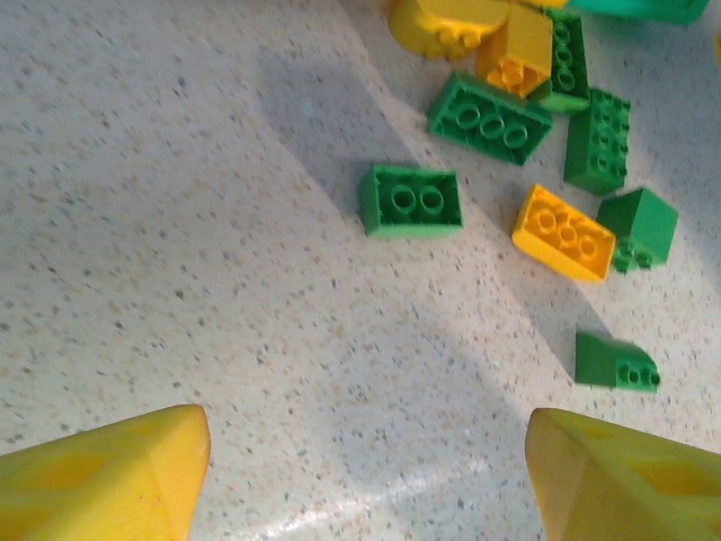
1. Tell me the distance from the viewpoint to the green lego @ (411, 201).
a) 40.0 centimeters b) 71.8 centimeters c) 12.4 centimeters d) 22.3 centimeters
d) 22.3 centimeters
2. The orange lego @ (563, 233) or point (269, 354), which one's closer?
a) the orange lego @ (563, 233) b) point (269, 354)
b) point (269, 354)
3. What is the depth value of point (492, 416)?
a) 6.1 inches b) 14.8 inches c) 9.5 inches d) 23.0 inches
c) 9.5 inches
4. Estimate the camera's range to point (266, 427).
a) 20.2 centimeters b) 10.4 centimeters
a) 20.2 centimeters
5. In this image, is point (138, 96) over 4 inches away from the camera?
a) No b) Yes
b) Yes
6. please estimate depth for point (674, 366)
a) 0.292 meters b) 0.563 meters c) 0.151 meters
a) 0.292 meters
